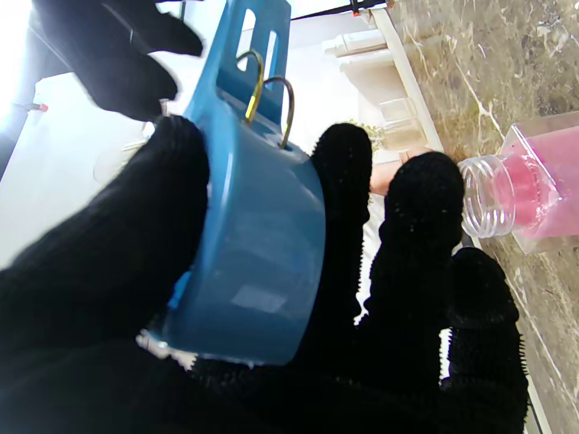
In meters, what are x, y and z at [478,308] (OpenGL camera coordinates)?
(0.060, -0.029, -0.104)

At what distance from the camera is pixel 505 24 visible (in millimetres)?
343

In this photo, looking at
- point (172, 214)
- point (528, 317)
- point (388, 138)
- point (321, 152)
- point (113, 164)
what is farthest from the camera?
point (113, 164)

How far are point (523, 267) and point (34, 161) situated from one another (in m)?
1.219

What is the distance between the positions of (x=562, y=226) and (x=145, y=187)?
0.207 meters

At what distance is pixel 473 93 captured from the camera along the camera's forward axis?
439 mm

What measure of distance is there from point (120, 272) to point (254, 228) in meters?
0.028

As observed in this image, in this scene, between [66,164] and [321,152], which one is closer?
[321,152]

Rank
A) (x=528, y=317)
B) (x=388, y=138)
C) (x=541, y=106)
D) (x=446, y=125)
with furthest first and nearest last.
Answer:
(x=388, y=138) → (x=446, y=125) → (x=528, y=317) → (x=541, y=106)

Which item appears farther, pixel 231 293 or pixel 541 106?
pixel 541 106

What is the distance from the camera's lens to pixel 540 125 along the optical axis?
185 millimetres

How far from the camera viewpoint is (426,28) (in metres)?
0.556

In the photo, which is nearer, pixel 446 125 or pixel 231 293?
pixel 231 293

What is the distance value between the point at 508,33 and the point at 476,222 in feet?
0.877

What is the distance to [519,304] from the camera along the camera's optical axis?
0.425 m

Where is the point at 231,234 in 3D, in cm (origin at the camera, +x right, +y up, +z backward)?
(-1.3, -0.4, -7.2)

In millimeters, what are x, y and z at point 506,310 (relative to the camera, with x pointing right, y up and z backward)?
(68, -30, -103)

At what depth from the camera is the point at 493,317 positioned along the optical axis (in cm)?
10.3

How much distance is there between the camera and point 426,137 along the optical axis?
66.9 cm

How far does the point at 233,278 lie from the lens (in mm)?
73

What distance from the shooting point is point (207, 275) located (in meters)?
0.071

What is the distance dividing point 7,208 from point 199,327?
113.8cm

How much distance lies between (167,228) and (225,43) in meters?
0.081
